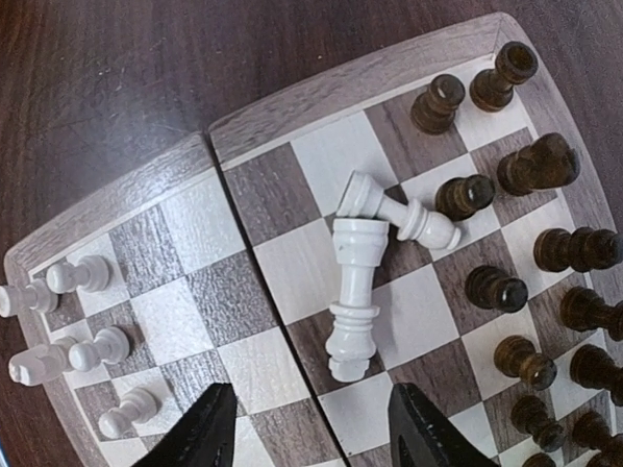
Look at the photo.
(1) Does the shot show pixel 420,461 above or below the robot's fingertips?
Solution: below
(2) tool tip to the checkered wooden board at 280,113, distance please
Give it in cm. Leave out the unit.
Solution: 10.1
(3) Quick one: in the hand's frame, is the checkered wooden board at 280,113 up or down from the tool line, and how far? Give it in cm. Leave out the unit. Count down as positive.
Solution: -7.0
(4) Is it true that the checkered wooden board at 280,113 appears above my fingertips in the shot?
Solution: yes
